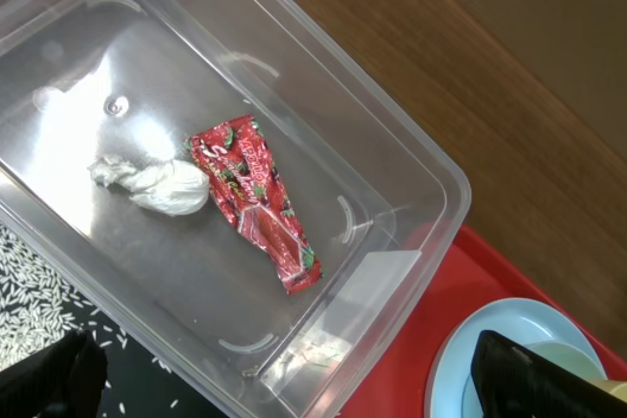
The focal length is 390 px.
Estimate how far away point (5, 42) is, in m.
0.272
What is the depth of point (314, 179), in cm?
31.3
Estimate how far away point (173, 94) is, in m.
0.297
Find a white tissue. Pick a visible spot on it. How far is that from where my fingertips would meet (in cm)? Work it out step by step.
Where the fingertips would meet: at (286, 351), depth: about 9.5 cm
White tissue: at (168, 188), depth: about 24.5 cm
Ahead = object depth - fingertip depth = 24.5 - 9.5 = 15.0 cm
Right of the fingertips: about -7.6 cm
Down from the fingertips: about -5.1 cm
Distance = sqrt(ahead^2 + right^2 + down^2) = sqrt(15.0^2 + (-7.6)^2 + (-5.1)^2) = 17.6 cm
